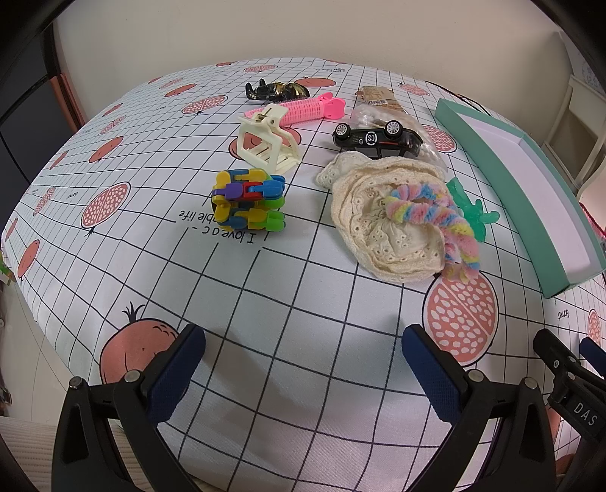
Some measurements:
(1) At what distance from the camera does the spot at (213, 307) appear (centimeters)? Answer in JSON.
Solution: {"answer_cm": 12.1}
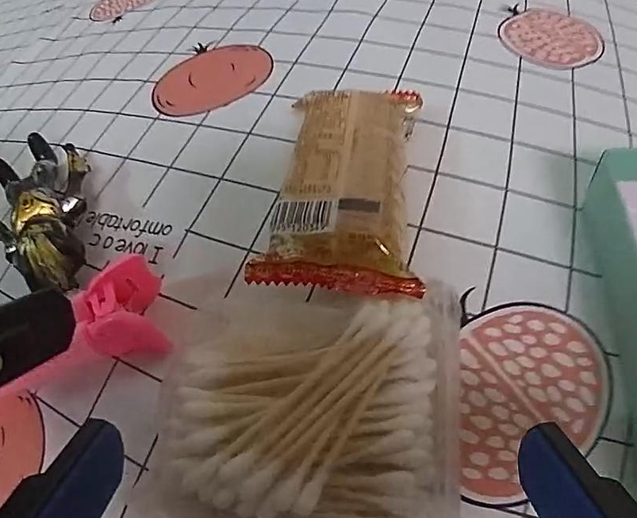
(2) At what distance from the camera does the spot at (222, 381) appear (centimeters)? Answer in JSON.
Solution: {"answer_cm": 12.6}
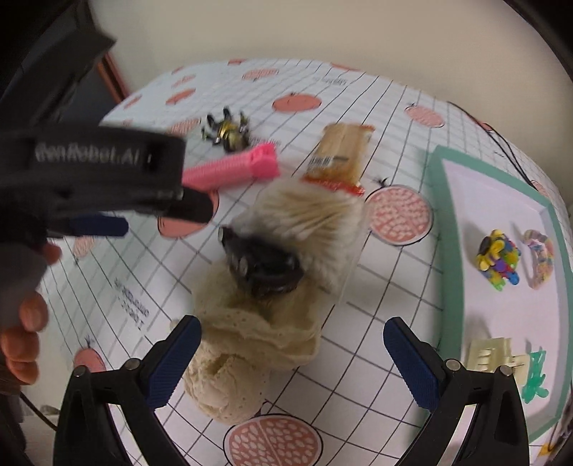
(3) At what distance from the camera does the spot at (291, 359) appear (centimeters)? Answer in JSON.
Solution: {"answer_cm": 11.0}
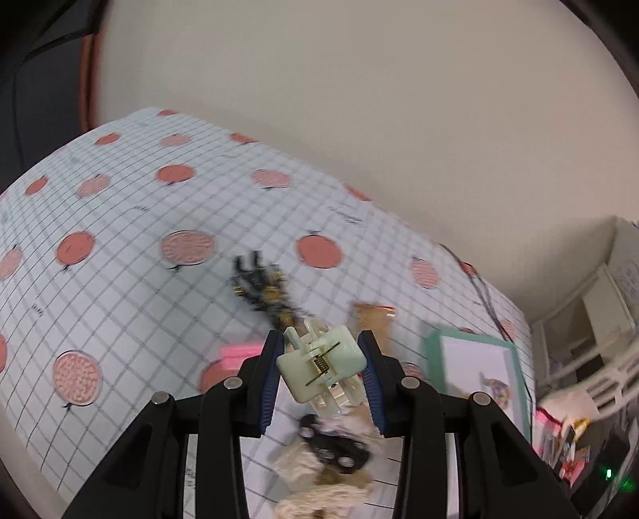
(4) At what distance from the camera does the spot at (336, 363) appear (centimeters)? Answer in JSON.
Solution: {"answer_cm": 10.0}
